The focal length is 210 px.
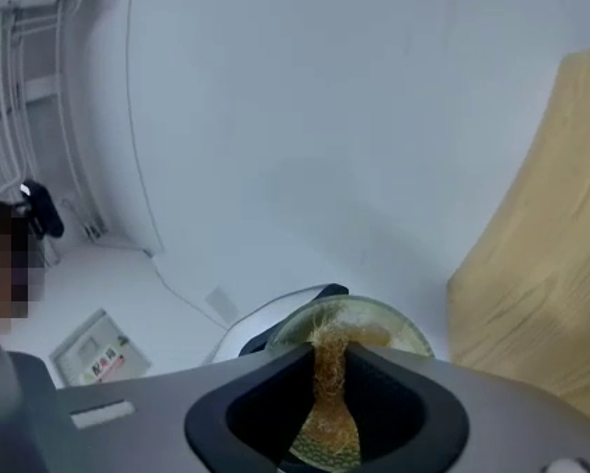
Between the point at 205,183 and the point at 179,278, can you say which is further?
the point at 179,278

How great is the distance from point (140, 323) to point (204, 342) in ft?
1.373

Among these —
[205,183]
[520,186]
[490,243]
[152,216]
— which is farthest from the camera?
[152,216]

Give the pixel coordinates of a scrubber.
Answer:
[328,417]

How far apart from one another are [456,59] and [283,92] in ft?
1.280

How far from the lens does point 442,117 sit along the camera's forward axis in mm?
327

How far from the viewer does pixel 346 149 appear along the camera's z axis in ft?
1.521

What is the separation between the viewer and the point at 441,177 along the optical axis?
38.4 cm

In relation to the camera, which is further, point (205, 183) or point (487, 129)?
point (205, 183)

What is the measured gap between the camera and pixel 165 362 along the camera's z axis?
89.7cm

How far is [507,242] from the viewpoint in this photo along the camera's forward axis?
282 millimetres

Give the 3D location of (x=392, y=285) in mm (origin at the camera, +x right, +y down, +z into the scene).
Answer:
(291, 149, 580)

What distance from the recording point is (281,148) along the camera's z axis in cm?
54.4

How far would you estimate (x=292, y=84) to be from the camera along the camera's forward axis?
1.456ft

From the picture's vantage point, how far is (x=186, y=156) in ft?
2.431

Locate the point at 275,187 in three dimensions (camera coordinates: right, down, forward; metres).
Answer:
(-0.059, -0.144, 0.616)

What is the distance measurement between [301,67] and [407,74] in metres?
0.237

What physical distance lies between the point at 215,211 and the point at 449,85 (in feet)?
2.686
